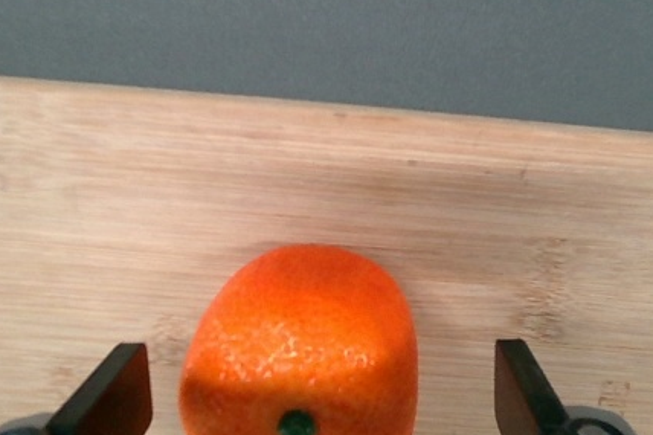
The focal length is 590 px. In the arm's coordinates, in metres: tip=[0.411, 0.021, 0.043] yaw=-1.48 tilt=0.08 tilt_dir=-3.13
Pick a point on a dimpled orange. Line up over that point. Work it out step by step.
Dimpled orange: at (301, 393)
Spot straight below the gripper: (324, 379)
Error right in the picture: about -0.004 m
Error up in the picture: about 0.009 m (as if seen from straight overhead; perspective puts the point's pixel below the landing spot)
Picture right, in the arm's axes = (cos(yaw), sin(yaw)) = (cos(-1.48), sin(-1.48)) = (0.091, -0.996)
Picture up, in the arm's axes = (-sin(yaw), cos(yaw)) = (0.996, 0.091)
Move = error right * picture right + error up * picture up = -0.004 * (0.091, -0.996) + 0.009 * (0.996, 0.091) = (0.009, 0.005) m
New position = tip + move = (0.411, 0.021) + (0.009, 0.005) = (0.420, 0.026) m
Distance to move = sqrt(0.009^2 + 0.005^2) = 0.010 m
Lined up before the move (within 0.02 m)? 0.010 < 0.02, so yes
